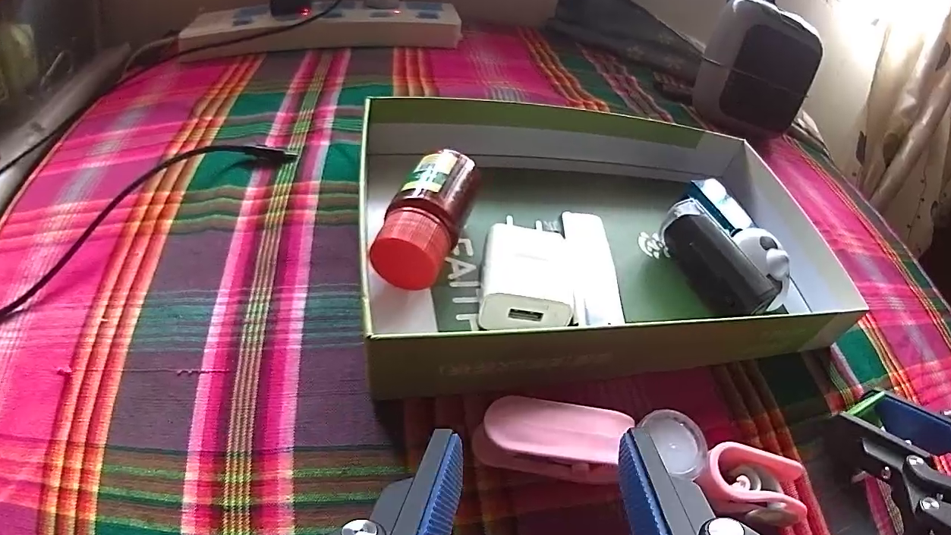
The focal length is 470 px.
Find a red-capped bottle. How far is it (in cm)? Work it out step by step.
Pixel: (425, 221)
Opposite edges: (391, 201), (458, 234)
Size in the image = sqrt((458 - 391)^2 + (234 - 201)^2) = 75 px
True size ≈ 2.8 cm
Distance = focal length * true size / size in the image = 470 * 2.8 / 75 = 17.5 cm
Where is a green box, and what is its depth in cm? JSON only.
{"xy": [599, 354], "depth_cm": 15.5}
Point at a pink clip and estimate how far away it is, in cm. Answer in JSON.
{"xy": [550, 439], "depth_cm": 12.9}
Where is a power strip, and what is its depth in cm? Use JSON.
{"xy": [319, 24], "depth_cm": 29.7}
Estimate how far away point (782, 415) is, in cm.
18.8
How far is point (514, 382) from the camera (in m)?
0.156
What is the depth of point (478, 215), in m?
0.214
